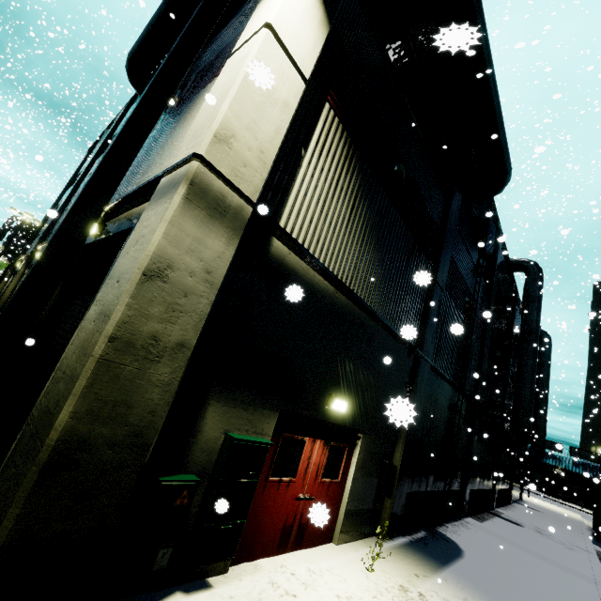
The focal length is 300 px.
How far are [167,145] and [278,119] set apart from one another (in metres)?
2.86

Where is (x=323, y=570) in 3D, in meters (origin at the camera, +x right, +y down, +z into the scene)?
(0.40, 4.74, 5.28)

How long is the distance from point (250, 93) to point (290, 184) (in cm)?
139

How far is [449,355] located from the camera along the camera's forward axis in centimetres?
1170

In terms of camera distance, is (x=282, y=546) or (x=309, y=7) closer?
(x=309, y=7)

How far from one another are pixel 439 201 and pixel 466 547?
11087mm

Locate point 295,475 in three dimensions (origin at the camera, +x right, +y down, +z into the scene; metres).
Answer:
(-0.10, 3.23, 5.55)

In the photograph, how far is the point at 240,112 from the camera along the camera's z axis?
4027 mm

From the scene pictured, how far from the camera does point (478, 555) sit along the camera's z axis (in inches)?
349

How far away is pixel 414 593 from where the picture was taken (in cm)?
555

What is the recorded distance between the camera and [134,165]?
24.8 ft

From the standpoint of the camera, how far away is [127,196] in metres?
5.11

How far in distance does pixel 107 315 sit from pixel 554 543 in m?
21.2

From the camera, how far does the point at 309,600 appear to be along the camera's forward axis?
14.3ft

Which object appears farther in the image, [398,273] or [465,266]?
[465,266]

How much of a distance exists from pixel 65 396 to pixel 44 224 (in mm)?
24418

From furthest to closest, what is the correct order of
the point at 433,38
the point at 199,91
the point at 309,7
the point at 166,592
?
the point at 433,38 → the point at 199,91 → the point at 309,7 → the point at 166,592

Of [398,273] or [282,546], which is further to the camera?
[398,273]

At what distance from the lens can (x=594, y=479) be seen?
282 inches

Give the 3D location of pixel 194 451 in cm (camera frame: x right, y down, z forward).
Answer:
(-138, 197, 392)

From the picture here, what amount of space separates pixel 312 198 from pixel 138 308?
357 cm

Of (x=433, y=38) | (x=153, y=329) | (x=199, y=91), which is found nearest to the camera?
(x=153, y=329)

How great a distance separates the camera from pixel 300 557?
5465 mm
